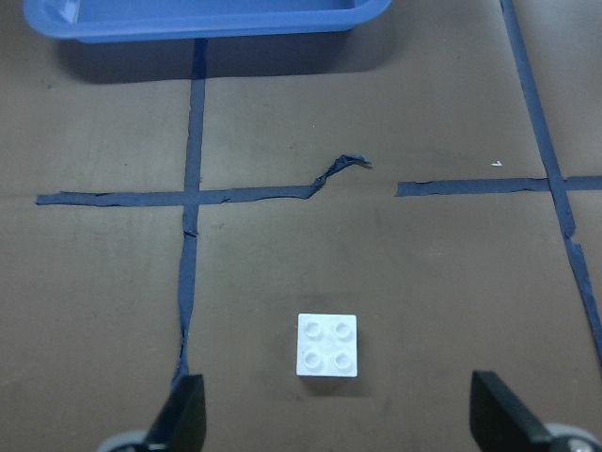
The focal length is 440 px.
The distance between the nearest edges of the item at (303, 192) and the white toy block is 79 mm.
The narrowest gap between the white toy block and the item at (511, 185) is 89 mm.
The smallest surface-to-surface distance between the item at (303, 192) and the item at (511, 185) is 25 mm.
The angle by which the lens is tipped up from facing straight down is 21 degrees.
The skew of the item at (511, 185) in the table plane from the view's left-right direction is 2 degrees.
